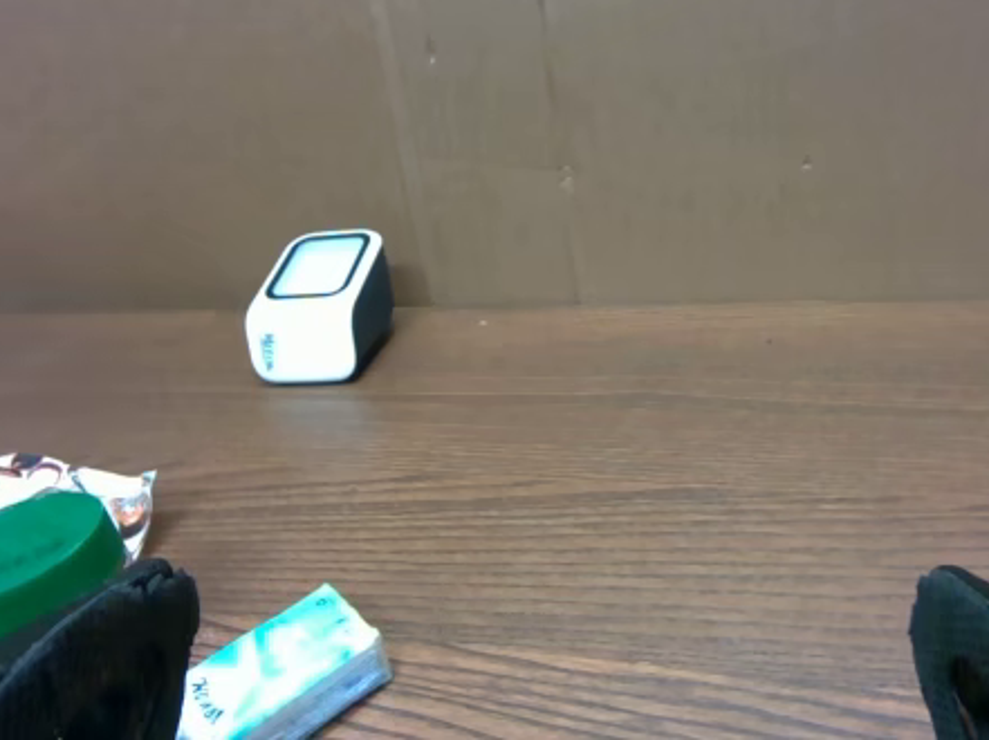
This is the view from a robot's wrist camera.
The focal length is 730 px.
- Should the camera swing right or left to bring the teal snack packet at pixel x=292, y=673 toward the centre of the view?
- left
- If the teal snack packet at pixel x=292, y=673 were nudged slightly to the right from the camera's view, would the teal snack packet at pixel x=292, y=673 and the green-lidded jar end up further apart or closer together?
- further apart
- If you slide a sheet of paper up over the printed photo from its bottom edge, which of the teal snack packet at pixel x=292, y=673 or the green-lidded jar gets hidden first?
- the teal snack packet
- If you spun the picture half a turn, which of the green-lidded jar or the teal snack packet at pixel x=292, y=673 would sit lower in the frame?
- the green-lidded jar
